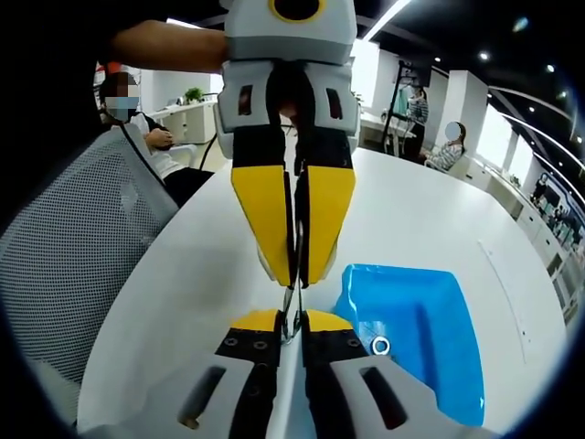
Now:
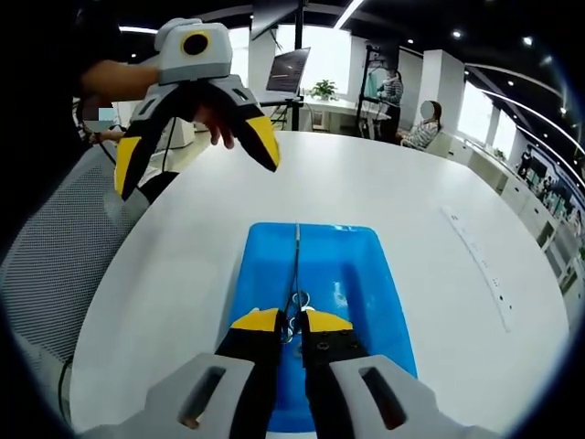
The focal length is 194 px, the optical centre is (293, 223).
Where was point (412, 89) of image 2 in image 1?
[436, 108]
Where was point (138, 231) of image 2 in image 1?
[163, 242]
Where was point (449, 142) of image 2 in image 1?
[467, 165]
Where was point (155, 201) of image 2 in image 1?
[185, 205]
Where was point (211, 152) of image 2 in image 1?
hidden
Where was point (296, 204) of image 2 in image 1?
[358, 230]
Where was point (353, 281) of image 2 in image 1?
[424, 322]
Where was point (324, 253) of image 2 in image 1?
[404, 295]
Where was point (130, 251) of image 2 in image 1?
[153, 269]
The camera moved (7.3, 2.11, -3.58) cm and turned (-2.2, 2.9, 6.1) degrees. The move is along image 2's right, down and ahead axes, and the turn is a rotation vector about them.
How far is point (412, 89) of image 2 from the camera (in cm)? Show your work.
Match in image 1: (436, 108)
Lens distortion: too large to triangulate
Depth ≈ 281.6 cm
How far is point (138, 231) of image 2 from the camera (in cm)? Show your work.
Match in image 1: (163, 242)
Lens distortion: too large to triangulate
Depth ≈ 23.1 cm
